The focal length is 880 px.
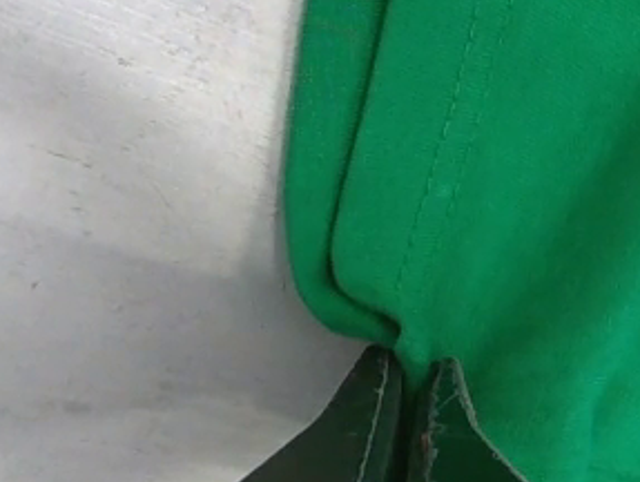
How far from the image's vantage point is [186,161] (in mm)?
127

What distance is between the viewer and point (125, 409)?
0.465 feet

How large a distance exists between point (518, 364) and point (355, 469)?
0.250 feet

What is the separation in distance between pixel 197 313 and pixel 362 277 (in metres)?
0.026

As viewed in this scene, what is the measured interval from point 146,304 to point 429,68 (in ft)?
0.182

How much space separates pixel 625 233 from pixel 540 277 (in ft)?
0.057

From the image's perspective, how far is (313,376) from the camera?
15.1cm

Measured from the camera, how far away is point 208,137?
0.127 meters

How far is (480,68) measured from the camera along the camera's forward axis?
0.137m

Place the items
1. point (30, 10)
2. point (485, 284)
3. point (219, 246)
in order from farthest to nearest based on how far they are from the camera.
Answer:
point (485, 284) → point (219, 246) → point (30, 10)

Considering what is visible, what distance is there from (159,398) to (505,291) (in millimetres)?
62

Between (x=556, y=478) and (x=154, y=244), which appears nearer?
(x=154, y=244)

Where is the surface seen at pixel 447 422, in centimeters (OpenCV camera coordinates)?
(1.6, 2.2, 10.5)

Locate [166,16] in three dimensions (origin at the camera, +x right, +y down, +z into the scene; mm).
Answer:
(-19, -29, 118)

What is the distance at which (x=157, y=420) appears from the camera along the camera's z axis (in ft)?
0.473

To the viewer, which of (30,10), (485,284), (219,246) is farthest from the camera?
(485,284)

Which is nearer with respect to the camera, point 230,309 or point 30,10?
point 30,10

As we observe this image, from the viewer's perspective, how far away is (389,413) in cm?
11.2

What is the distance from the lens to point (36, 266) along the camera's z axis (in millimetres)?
127

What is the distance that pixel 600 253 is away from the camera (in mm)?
156

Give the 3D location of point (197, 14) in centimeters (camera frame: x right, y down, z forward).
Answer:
(-1.6, -3.0, 11.9)

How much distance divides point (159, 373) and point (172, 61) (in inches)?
1.93

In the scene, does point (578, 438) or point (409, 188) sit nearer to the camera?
point (409, 188)
